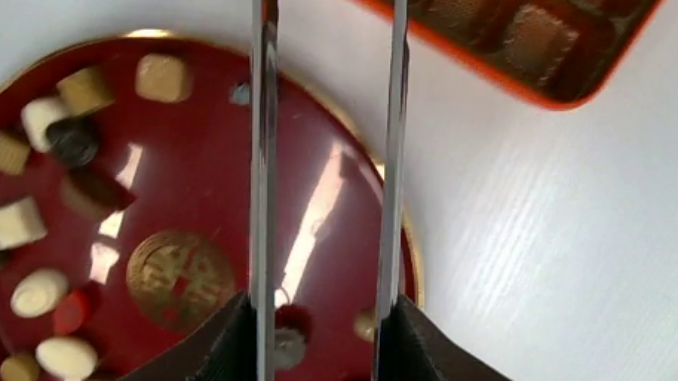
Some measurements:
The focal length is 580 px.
Where, right or left, would the plate @ (x=175, y=156) be in a left-right mirrored copy of the picture?
Right

Which image half, left or right, should the arm drop a lid in so it shares a side with the gold emblem?
Left

